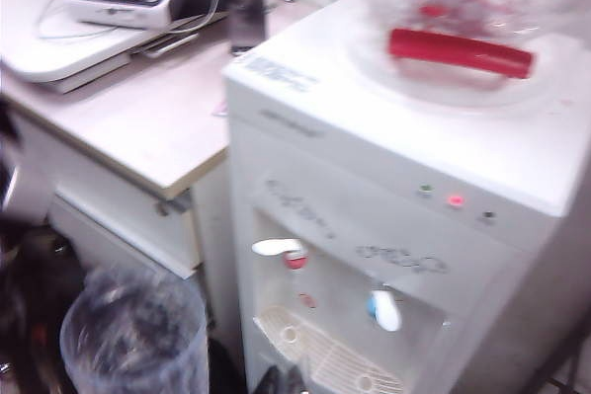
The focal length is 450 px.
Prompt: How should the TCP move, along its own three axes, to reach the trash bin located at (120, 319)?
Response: left by 114 mm, down by 122 mm, forward by 126 mm

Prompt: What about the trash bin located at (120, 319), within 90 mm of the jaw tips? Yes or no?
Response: no

